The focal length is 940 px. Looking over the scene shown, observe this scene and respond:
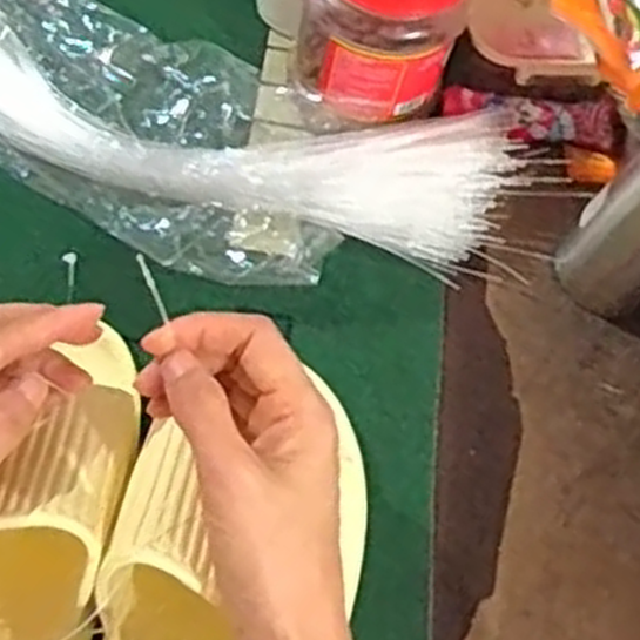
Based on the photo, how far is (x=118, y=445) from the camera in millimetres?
419

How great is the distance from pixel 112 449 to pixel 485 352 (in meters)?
0.210

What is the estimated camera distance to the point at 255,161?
1.671 feet

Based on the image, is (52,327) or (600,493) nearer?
(52,327)

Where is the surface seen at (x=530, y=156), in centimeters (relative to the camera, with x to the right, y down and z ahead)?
(11.9, -9.3, 53.9)

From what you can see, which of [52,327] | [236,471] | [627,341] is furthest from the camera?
[627,341]

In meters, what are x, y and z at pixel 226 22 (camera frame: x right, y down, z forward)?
(-0.063, -0.200, 0.616)

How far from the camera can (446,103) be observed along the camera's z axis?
56.9 cm

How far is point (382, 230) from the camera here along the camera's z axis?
523mm

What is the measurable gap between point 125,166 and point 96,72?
0.070 m

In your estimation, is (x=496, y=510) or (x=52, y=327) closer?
(x=52, y=327)

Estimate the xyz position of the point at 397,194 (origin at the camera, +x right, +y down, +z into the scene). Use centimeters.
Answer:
(4.3, -7.0, 52.4)

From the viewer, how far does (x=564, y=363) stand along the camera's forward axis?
1.716 ft

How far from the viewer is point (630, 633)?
471 mm

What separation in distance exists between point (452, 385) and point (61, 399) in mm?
205

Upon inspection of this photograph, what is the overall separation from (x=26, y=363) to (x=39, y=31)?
25.2 cm

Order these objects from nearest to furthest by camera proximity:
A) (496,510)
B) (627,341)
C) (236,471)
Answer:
(236,471) < (496,510) < (627,341)

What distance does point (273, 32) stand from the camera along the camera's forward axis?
0.601 meters

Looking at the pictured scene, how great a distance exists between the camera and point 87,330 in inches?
15.76

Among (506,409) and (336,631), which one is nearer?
(336,631)

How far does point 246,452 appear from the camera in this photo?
35.1 cm

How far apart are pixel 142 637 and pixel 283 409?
4.96 inches

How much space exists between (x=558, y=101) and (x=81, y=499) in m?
0.376
